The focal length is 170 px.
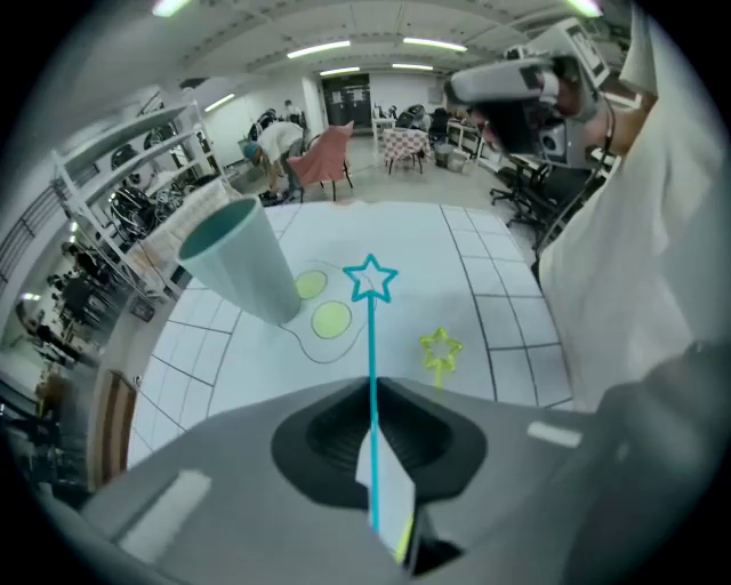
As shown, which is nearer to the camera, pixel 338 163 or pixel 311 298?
pixel 311 298

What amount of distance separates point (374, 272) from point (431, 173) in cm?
341.3

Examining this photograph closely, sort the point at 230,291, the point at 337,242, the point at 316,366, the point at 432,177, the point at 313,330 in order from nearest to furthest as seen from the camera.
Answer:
1. the point at 230,291
2. the point at 316,366
3. the point at 313,330
4. the point at 337,242
5. the point at 432,177

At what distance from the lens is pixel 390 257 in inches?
9.47

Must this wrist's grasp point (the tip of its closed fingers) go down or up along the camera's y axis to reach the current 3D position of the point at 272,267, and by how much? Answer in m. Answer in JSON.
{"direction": "up", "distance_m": 0.075}

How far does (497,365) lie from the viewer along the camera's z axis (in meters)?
0.148

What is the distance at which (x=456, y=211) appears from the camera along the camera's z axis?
0.306 metres

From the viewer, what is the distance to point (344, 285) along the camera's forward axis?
218 millimetres

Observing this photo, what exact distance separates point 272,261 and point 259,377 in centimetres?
12.7

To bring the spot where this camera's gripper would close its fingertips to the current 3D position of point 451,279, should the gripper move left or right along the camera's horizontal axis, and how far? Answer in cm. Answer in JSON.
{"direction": "right", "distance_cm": 9.8}

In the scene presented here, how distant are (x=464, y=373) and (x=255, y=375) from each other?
220 millimetres

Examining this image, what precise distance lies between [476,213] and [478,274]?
7.11 inches

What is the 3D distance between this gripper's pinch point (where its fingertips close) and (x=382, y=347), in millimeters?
60

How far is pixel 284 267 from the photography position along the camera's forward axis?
0.157 m

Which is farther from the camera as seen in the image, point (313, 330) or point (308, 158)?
point (308, 158)

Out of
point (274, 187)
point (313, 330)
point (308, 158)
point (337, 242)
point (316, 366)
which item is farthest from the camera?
point (274, 187)

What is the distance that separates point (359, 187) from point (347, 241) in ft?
8.309

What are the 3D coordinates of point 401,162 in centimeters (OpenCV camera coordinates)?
(62.7, -263.6, 298.3)

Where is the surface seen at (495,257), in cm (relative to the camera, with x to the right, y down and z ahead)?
(19.4, -5.4, 23.2)

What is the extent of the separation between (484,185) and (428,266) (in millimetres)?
3431

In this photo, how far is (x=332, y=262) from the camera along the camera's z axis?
0.795 ft

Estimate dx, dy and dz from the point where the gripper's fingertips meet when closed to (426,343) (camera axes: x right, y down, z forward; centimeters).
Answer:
(5.0, -0.1, 5.9)

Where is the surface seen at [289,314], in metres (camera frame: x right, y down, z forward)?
(-0.092, 0.026, 0.185)

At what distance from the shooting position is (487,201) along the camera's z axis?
6.766ft

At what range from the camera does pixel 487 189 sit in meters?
2.321

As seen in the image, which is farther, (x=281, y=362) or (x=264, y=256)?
(x=281, y=362)

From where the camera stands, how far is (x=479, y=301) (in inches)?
7.55
